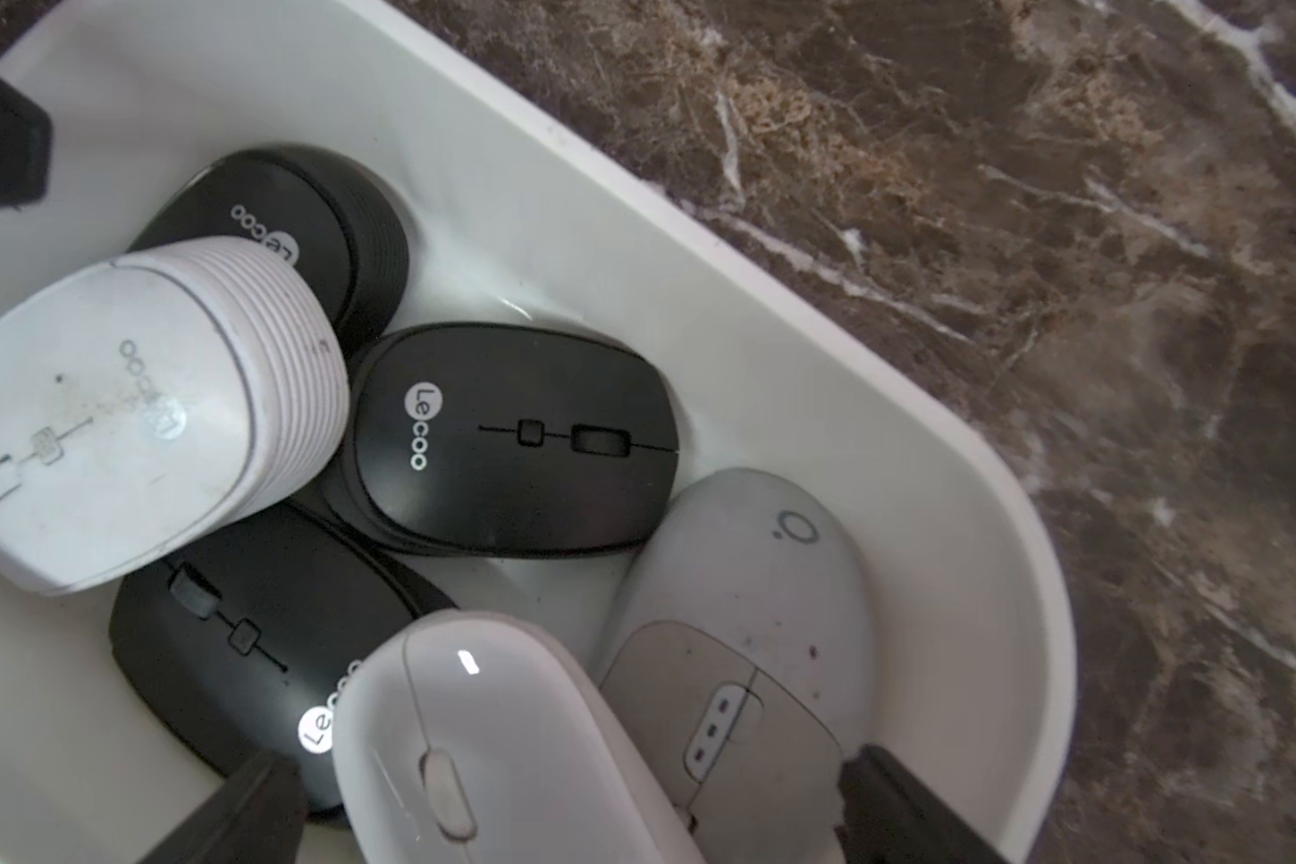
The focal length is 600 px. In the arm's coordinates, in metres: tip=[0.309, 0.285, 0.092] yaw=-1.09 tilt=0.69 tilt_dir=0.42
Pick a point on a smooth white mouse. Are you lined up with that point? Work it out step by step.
Smooth white mouse: pixel (559, 857)
Where the gripper would land if it went straight down: (562, 767)
Gap right in the image ≈ -0.001 m
Gap up in the image ≈ -0.014 m
Image right, in the arm's axes = (cos(yaw), sin(yaw)) = (cos(-1.09), sin(-1.09)) = (0.462, -0.887)
Image up, in the arm's axes = (-sin(yaw), cos(yaw)) = (0.887, 0.462)
Move = gap right · image right + gap up · image up = -0.001 · (0.462, -0.887) + (-0.014) · (0.887, 0.462) = (-0.013, -0.006) m
Goal = tip + move = (0.309, 0.285) + (-0.013, -0.006) = (0.296, 0.279) m
Distance to move = √((-0.013)² + (-0.006)²) = 0.014 m
Lined up (within 0.02 m)? 0.014 < 0.02, so yes
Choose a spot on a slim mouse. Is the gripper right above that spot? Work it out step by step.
Slim mouse: pixel (738, 659)
Where the gripper would land if it went straight down: (562, 767)
Gap right in the image ≈ 0.040 m
Gap up in the image ≈ 0.014 m
Image right, in the arm's axes = (cos(yaw), sin(yaw)) = (cos(-1.09), sin(-1.09)) = (0.462, -0.887)
Image up, in the arm's axes = (-sin(yaw), cos(yaw)) = (0.887, 0.462)
Move = gap right · image right + gap up · image up = 0.040 · (0.462, -0.887) + 0.014 · (0.887, 0.462) = (0.031, -0.029) m
Goal = tip + move = (0.309, 0.285) + (0.031, -0.029) = (0.340, 0.256) m
Distance to move = √(0.031² + (-0.029)²) = 0.042 m
Lined up (within 0.02 m)? 0.042 ≥ 0.02, so no
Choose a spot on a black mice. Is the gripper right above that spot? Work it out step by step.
Black mice: pixel (506, 451)
Where the gripper would land if it went straight down: (562, 767)
Gap right in the image ≈ -0.014 m
Gap up in the image ≈ 0.060 m
Image right, in the arm's axes = (cos(yaw), sin(yaw)) = (cos(-1.09), sin(-1.09)) = (0.462, -0.887)
Image up, in the arm's axes = (-sin(yaw), cos(yaw)) = (0.887, 0.462)
Move = gap right · image right + gap up · image up = -0.014 · (0.462, -0.887) + 0.060 · (0.887, 0.462) = (0.047, 0.040) m
Goal = tip + move = (0.309, 0.285) + (0.047, 0.040) = (0.356, 0.325) m
Distance to move = √(0.047² + 0.040²) = 0.062 m
Lined up (within 0.02 m)? 0.062 ≥ 0.02, so no
